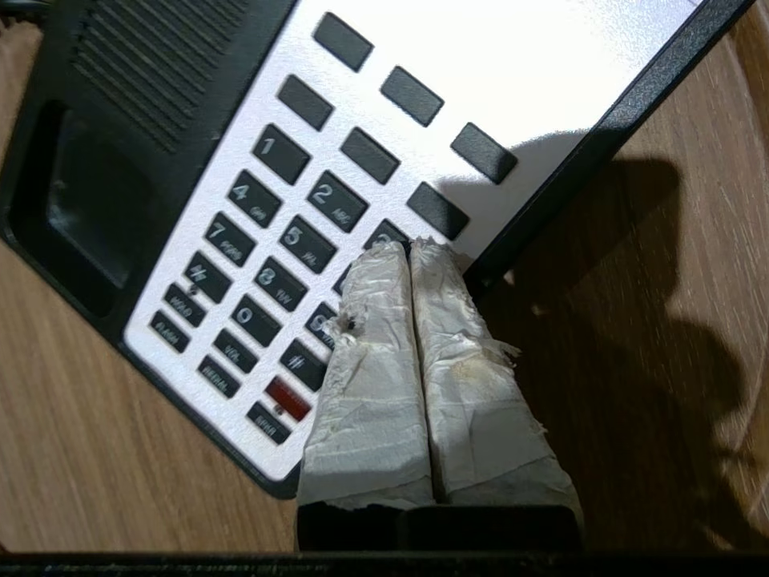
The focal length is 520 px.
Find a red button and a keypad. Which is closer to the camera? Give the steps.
Red button: pixel (297, 407), depth ~ 16.0 cm
Keypad: pixel (332, 197), depth ~ 13.9 cm
Comparison: 13.9 < 16.0
Answer: keypad
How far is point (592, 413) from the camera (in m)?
0.17
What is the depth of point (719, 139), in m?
0.13
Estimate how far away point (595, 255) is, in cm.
15.4
